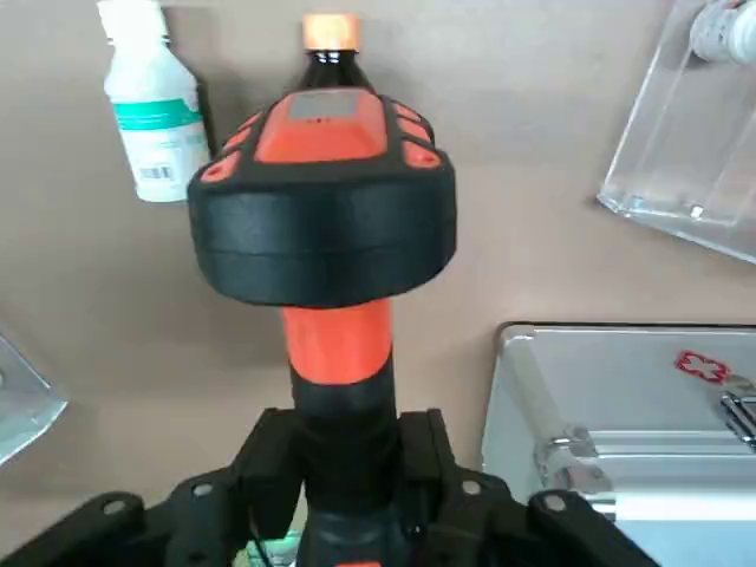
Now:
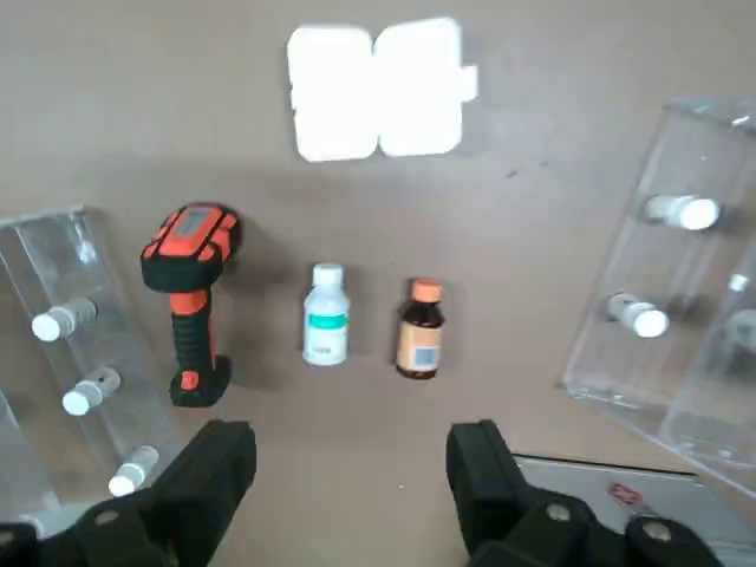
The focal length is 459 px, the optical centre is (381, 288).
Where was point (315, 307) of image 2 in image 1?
[123, 87]
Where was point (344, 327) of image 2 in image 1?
[189, 127]
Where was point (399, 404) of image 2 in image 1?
hidden
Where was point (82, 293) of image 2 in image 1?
out of view
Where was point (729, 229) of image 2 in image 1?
out of view
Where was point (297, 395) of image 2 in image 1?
[168, 264]
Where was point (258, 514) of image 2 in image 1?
[168, 436]
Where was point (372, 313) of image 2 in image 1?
[253, 103]
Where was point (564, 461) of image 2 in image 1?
[600, 325]
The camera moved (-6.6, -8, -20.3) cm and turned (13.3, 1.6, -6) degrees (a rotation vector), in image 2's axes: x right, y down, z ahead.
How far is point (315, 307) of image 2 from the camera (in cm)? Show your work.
Match in image 1: (123, 87)
Lens distortion: small
Corrected for the turn = (123, 87) rotated by (-13.3, -1.6, 6) degrees = (142, 178)
Shift in x = 142 - 315 = -173 px
Pixels from centre = 142 - 381 = -239 px
Depth = (focal length · move right - pixels from centre · move ahead) / shift = (459 · (-6.6) - (-239) · (-20.3)) / (-173) = (-3029.4 - 4851.7) / (-173) = -7881.1 / (-173) = 45.6 cm
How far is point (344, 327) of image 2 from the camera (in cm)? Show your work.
Match in image 1: (189, 127)
Lens distortion: small
Corrected for the turn = (189, 127) rotated by (-13.3, -1.6, 6) degrees = (197, 220)
Shift in x = 197 - 344 = -147 px
Pixels from centre = 197 - 381 = -184 px
Depth = (focal length · move right - pixels from centre · move ahead) / shift = (459 · (-6.6) - (-184) · (-20.3)) / (-147) = (-3029.4 - 3735.2) / (-147) = -6764.6 / (-147) = 46.0 cm
